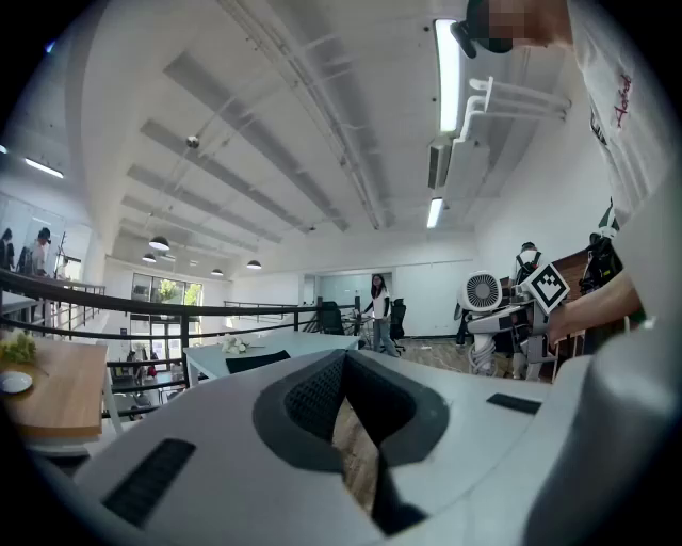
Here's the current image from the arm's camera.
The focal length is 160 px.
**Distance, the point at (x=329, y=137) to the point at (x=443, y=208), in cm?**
~260.2 cm

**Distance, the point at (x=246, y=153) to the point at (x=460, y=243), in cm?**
~589.9 cm

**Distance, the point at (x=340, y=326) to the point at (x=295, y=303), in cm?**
~344.2 cm

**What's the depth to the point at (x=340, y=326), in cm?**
The depth is 271.4 cm.

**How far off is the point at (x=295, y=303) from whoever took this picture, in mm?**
About 5704 mm from the camera.

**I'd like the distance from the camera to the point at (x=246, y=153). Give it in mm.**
It's roughly 2446 mm from the lens.

